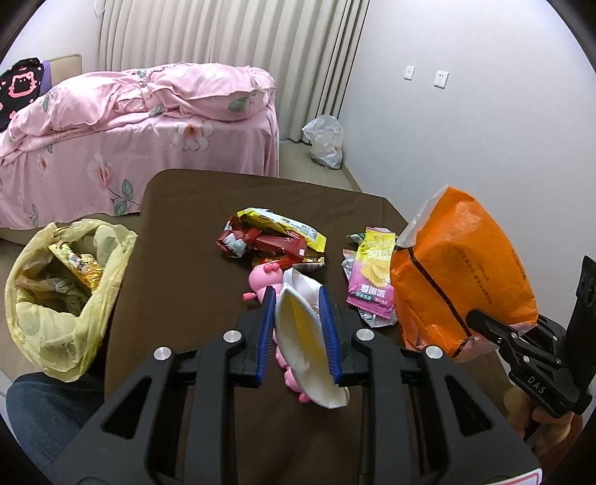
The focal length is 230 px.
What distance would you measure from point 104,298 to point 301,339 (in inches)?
8.54

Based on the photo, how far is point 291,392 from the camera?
0.553 feet

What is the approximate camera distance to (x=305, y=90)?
1859 mm

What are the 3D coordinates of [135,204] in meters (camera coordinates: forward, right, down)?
(0.532, -0.456, -0.096)

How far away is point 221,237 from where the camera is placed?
264mm

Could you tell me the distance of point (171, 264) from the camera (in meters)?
0.23

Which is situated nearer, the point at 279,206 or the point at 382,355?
the point at 382,355

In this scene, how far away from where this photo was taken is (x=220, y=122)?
45.6cm

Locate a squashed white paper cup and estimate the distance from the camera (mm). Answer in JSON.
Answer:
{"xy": [306, 354], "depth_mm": 101}

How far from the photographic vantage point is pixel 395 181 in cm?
114.9

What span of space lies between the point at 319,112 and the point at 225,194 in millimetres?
2041

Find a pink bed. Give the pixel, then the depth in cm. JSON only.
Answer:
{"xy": [149, 112], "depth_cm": 43.5}

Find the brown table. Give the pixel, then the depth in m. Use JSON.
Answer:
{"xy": [179, 261], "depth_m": 0.240}

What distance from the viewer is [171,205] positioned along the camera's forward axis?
1.022 ft

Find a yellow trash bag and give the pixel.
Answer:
(71, 328)

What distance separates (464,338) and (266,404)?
180mm

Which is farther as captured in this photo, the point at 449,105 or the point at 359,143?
the point at 359,143

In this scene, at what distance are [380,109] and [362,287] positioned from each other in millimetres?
1462

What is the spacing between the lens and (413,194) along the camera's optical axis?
1.00 metres

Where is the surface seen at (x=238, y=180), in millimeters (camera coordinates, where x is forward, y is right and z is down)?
(416, -108, -109)

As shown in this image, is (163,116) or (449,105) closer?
(163,116)

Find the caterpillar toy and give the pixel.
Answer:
(265, 280)

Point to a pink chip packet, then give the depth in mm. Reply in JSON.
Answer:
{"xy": [373, 272], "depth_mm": 269}
